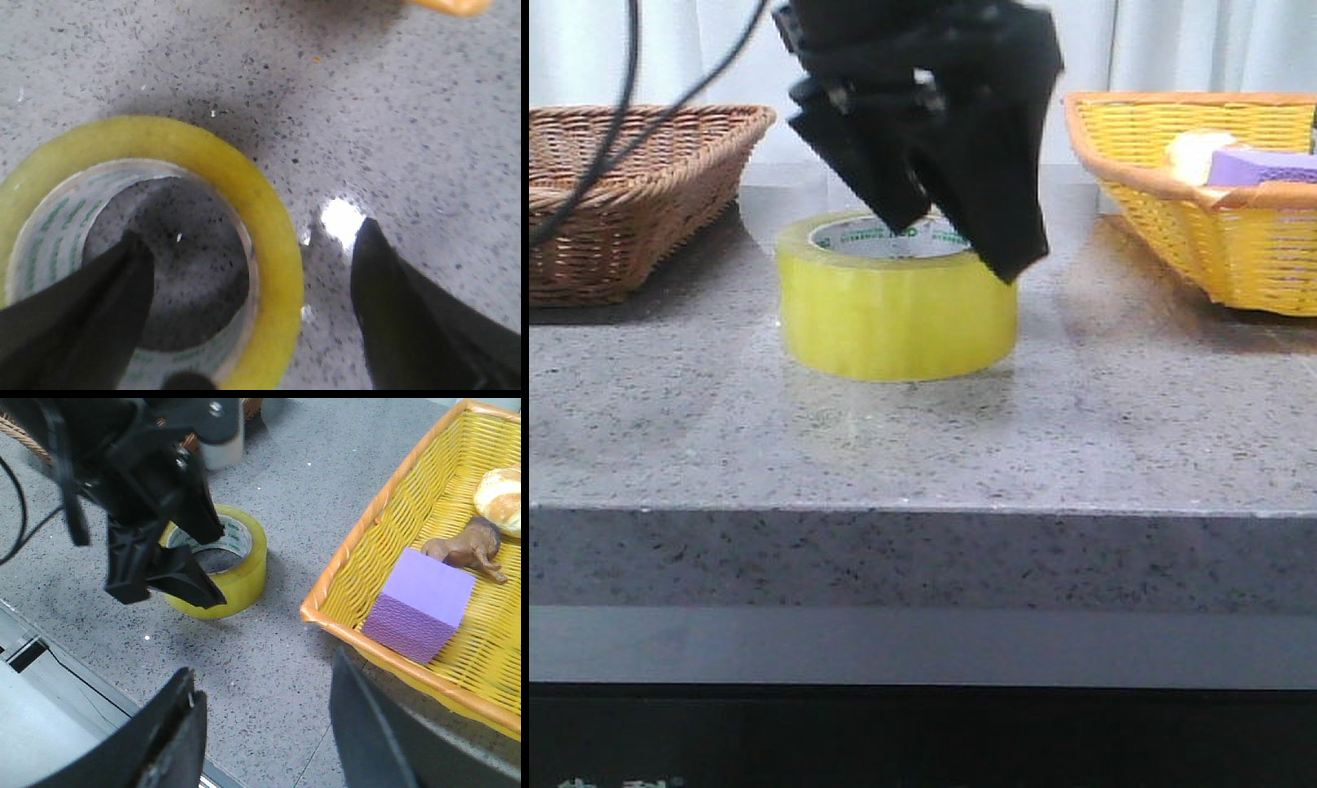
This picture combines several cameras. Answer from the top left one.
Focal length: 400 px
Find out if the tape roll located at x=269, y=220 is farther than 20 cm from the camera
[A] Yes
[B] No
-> B
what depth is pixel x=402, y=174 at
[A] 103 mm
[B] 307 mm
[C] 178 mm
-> C
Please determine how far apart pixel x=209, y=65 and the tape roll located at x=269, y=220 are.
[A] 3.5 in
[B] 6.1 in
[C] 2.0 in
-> A
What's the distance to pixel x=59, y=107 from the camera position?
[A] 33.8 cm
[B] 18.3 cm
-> B
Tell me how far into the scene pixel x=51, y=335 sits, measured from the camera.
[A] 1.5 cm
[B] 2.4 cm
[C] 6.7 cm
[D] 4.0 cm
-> C
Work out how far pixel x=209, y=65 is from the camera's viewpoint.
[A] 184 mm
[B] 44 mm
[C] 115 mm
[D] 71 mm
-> A
